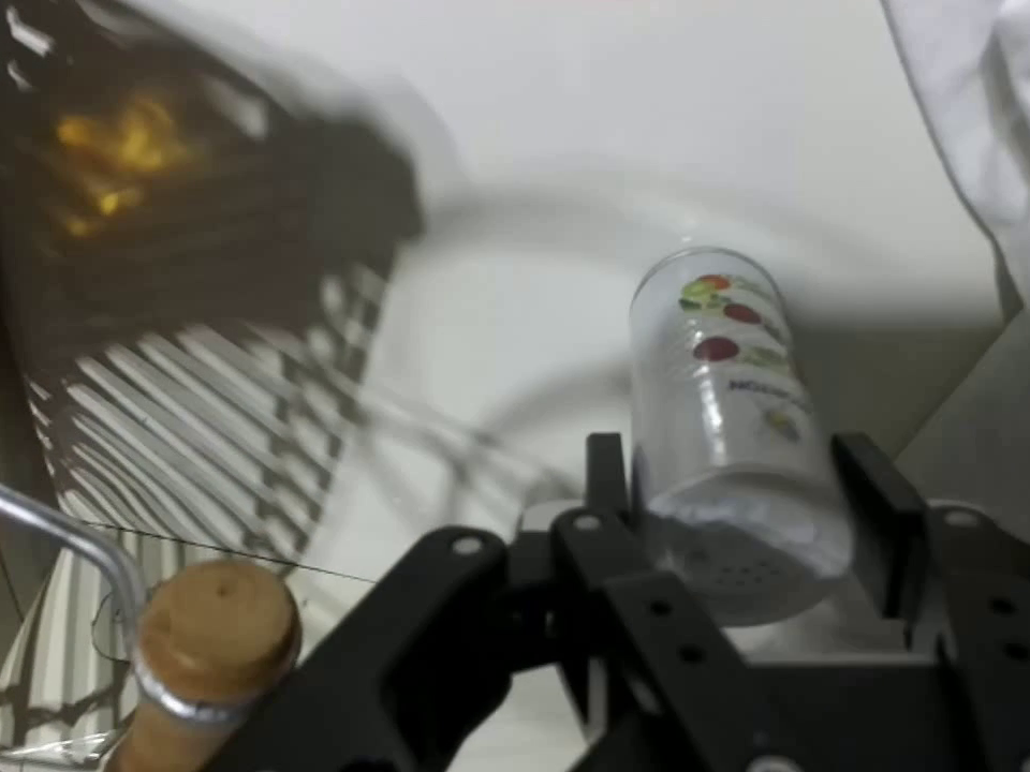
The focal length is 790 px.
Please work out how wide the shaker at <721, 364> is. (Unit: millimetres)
around 37 millimetres
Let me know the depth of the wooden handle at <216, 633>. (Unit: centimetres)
around 10.7 centimetres
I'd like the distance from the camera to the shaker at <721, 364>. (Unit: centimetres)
around 16.2 centimetres
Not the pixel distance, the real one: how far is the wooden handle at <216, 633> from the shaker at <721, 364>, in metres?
around 0.103 metres
